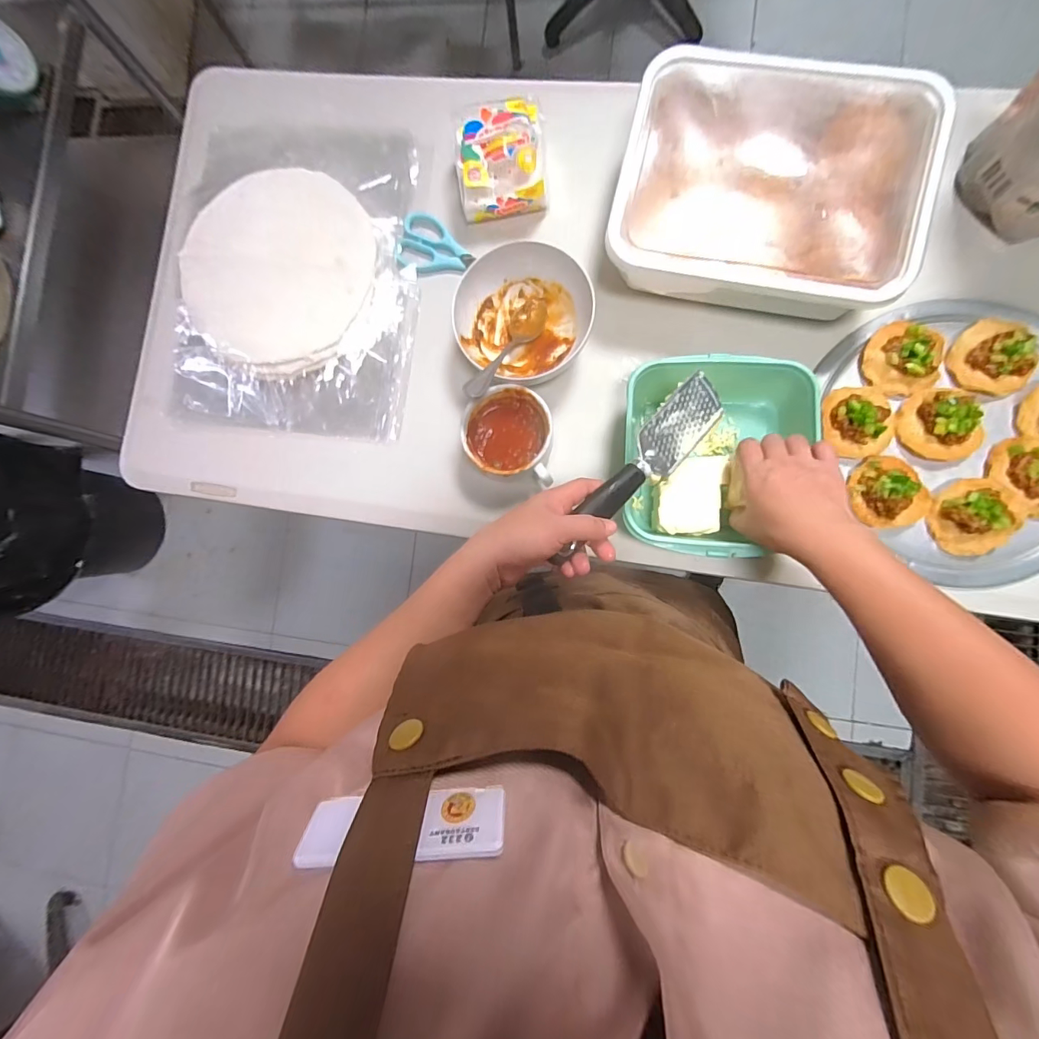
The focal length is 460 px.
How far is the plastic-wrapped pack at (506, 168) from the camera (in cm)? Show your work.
Edges: (502, 100), (502, 218)
Physical size: about 14.4 cm
Size in the image = 218 - 100 = 118 px
Distance from the camera = focal length * physical size / size in the image = 460 * 14.4 / 118 = 56.1 cm
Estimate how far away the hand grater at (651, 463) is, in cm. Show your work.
Edges: (711, 384), (556, 565)
Physical size: about 22.0 cm
Size in the image = sqrt((711 - 556)^2 + (565 - 384)^2) = 238 px
Distance from the camera = focal length * physical size / size in the image = 460 * 22.0 / 238 = 42.5 cm
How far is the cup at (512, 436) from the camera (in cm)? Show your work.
Edges: (506, 385), (506, 481)
Physical size: about 11.1 cm
Size in the image = 481 - 385 = 96 px
Distance from the camera = focal length * physical size / size in the image = 460 * 11.1 / 96 = 53.2 cm
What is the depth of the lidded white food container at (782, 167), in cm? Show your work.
Edges: (623, 155), (935, 206)
Physical size: about 34.9 cm
Size in the image = sqrt((935 - 623)^2 + (206 - 155)^2) = 316 px
Distance from the camera = focal length * physical size / size in the image = 460 * 34.9 / 316 = 50.8 cm
